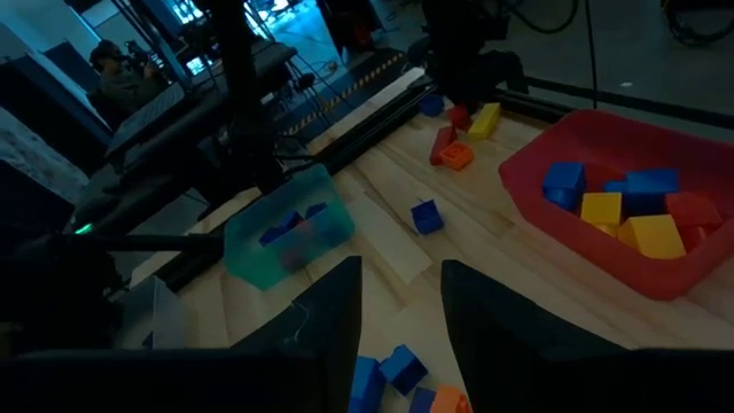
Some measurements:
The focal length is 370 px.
In terms of distance to the camera, which is greater: the spot at pixel <389, 192> or the spot at pixel <689, 325>?
spot at pixel <389, 192>
In terms of distance to the camera, which is greater: the spot at pixel <220, 215> or the spot at pixel <239, 271>?
spot at pixel <220, 215>
In terms of distance to the camera, which is greater: the spot at pixel <570, 94> or the spot at pixel <627, 194>?
spot at pixel <570, 94>
Camera distance of the spot at pixel <579, 53>, in centimeters? Leave out the unit.
209.0
distance from the spot at pixel <579, 53> to the spot at pixel <389, 192>, in centimeters? Leave out the unit.
209.8
Between the spot at pixel <627, 194> and the spot at pixel <570, 94>, what's the distance, in centimeters? Leave out the unit.
179.1
